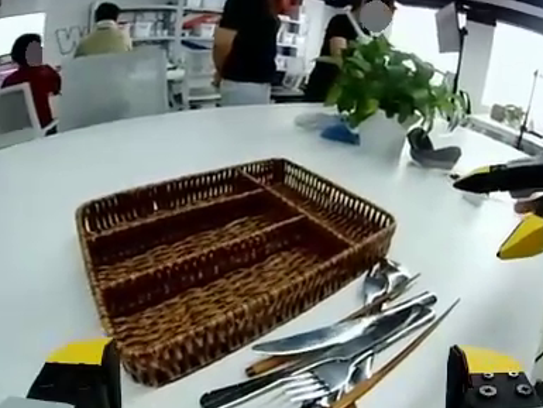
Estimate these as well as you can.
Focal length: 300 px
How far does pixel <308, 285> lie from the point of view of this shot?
Approximately 26.8 cm.
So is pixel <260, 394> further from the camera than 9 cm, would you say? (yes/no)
Yes.
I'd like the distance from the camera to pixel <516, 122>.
I'd estimate 274.2 cm.
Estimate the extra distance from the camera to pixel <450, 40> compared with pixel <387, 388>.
Pixel <450, 40> sits 134.1 cm further back.
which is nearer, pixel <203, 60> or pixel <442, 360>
Pixel <442, 360> is nearer.
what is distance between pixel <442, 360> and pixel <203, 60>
That's roughly 293.0 cm.
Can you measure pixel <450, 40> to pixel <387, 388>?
It's about 217.1 cm.
